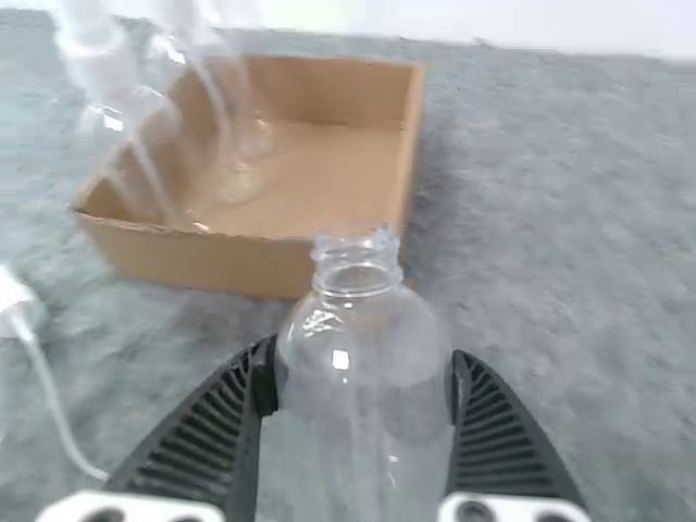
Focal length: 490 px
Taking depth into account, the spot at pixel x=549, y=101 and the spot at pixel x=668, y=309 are 22 cm apart.
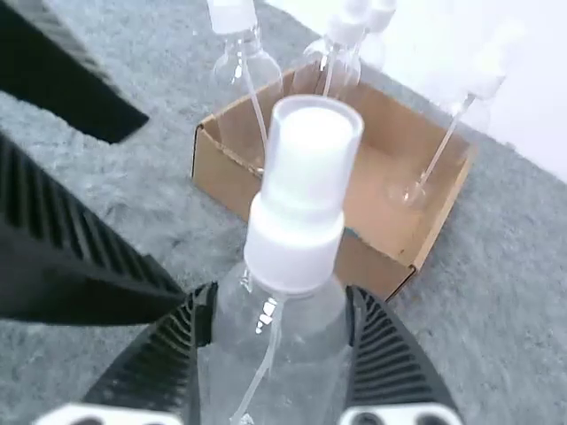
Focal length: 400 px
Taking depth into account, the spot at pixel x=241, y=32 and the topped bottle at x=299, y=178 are 17 cm apart.
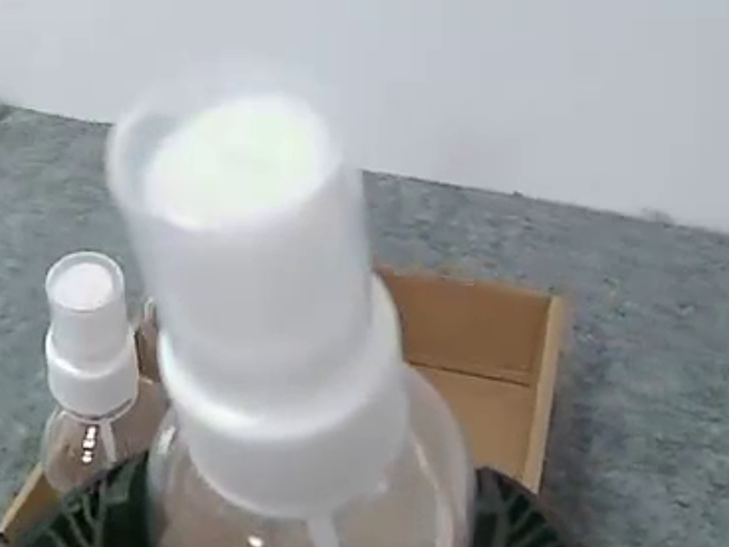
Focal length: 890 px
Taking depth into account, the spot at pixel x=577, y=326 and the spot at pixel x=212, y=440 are 39 cm apart.
